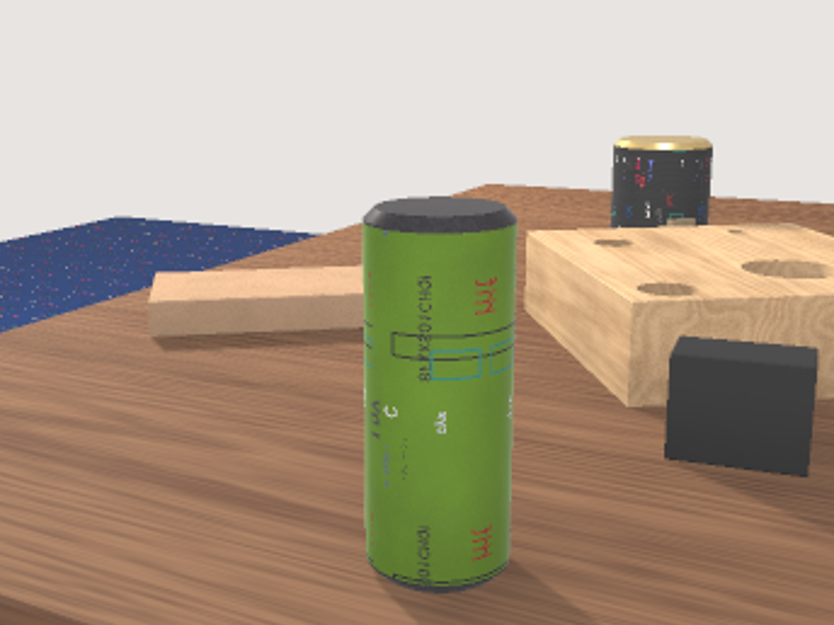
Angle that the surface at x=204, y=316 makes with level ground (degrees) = 90
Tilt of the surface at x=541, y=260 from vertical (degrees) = 1
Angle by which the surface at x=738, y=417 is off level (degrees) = 90
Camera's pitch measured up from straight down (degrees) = 76
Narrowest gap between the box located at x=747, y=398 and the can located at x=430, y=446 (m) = 0.12
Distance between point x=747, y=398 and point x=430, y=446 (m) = 0.19
